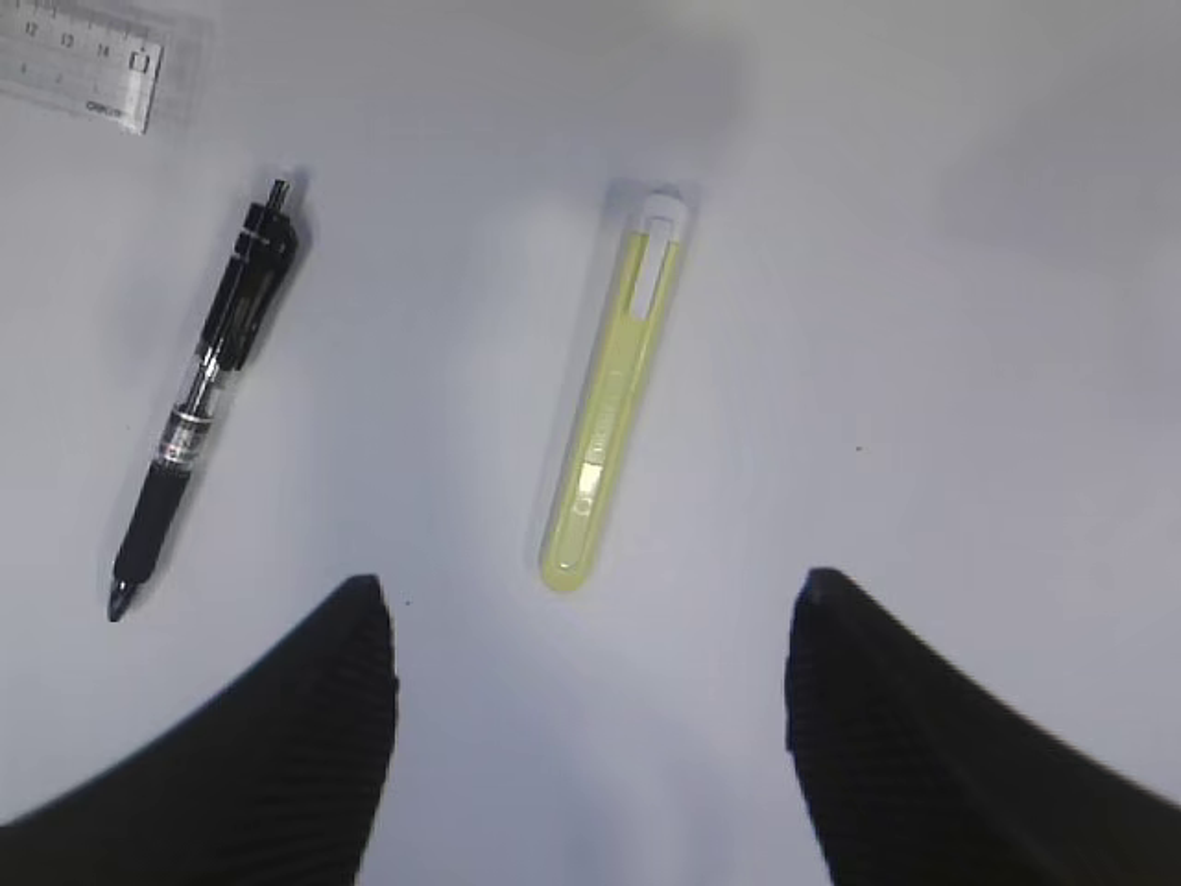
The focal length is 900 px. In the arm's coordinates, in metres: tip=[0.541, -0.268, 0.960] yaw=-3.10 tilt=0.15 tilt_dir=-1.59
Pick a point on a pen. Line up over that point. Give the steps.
Pen: pixel (268, 244)
Where the gripper would land: (570, 341)
Gap right in the image: about -0.088 m
Gap up in the image: about 0.031 m
Image right, in the arm's axes = (cos(yaw), sin(yaw)) = (cos(-3.10), sin(-3.10)) = (-0.999, -0.042)
Image up, in the arm's axes = (-sin(yaw), cos(yaw)) = (0.042, -0.999)
Move = gap right * image right + gap up * image up = -0.088 * (-0.999, -0.042) + 0.031 * (0.042, -0.999) = (0.089, -0.027) m
New position = tip + move = (0.541, -0.268) + (0.089, -0.027) = (0.630, -0.295) m
Length of the move = sqrt(0.089^2 + (-0.027)^2) = 0.093 m
Lined up to begin with (within 0.02 m)? 0.093 >= 0.02, so no
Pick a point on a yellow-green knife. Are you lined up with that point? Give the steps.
Yellow-green knife: pixel (650, 259)
Where the gripper would land: (570, 341)
Gap right in the image: about 0.023 m
Gap up in the image: about 0.026 m
Image right, in the arm's axes = (cos(yaw), sin(yaw)) = (cos(-3.10), sin(-3.10)) = (-0.999, -0.042)
Image up, in the arm's axes = (-sin(yaw), cos(yaw)) = (0.042, -0.999)
Move = gap right * image right + gap up * image up = 0.023 * (-0.999, -0.042) + 0.026 * (0.042, -0.999) = (-0.022, -0.027) m
New position = tip + move = (0.541, -0.268) + (-0.022, -0.027) = (0.519, -0.295) m
Length of the move = sqrt((-0.022)^2 + (-0.027)^2) = 0.035 m
Lined up (within 0.02 m)? 0.035 >= 0.02, so no
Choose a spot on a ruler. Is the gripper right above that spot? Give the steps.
Ruler: pixel (80, 59)
Where the gripper would land: (570, 341)
Gap right in the image: about -0.137 m
Gap up in the image: about 0.081 m
Image right, in the arm's axes = (cos(yaw), sin(yaw)) = (cos(-3.10), sin(-3.10)) = (-0.999, -0.042)
Image up, in the arm's axes = (-sin(yaw), cos(yaw)) = (0.042, -0.999)
Move = gap right * image right + gap up * image up = -0.137 * (-0.999, -0.042) + 0.081 * (0.042, -0.999) = (0.140, -0.075) m
New position = tip + move = (0.541, -0.268) + (0.140, -0.075) = (0.681, -0.343) m
Length of the move = sqrt(0.140^2 + (-0.075)^2) = 0.159 m
Lined up (within 0.02 m)? 0.159 >= 0.02, so no
